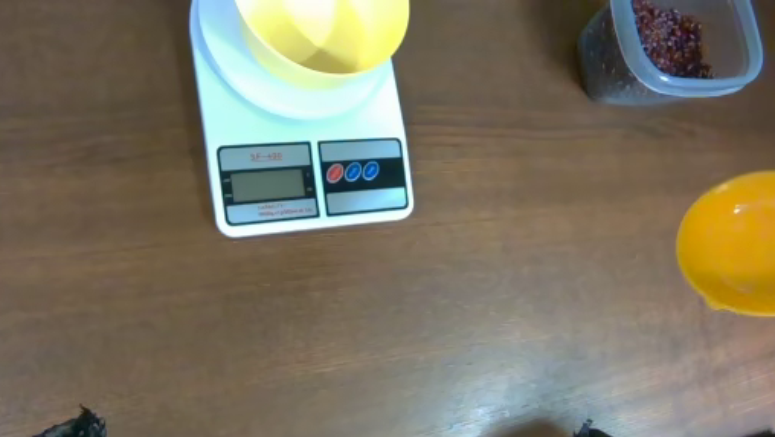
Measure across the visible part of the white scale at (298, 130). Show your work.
Physical size: about 15.3 cm
Edges: (202, 120), (399, 99)
Size in the image = sqrt((399 - 202)^2 + (120 - 99)^2) = 198 px
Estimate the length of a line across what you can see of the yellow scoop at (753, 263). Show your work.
Physical size: about 6.5 cm
Edges: (753, 173), (753, 315)
Size in the image = 315 - 173 = 142 px
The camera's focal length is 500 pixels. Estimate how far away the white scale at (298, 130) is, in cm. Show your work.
Distance = focal length * physical size / size in the image = 500 * 15.3 / 198 = 38.6 cm
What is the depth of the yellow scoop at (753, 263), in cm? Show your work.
Distance = focal length * physical size / size in the image = 500 * 6.5 / 142 = 22.9 cm
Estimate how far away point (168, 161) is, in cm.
35.3
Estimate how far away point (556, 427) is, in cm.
42.4
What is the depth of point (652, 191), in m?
0.495
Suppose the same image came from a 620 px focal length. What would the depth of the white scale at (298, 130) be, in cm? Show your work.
Distance = focal length * physical size / size in the image = 620 * 15.3 / 198 = 47.9 cm
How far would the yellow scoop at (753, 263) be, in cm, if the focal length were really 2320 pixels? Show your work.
Distance = focal length * physical size / size in the image = 2320 * 6.5 / 142 = 106.2 cm
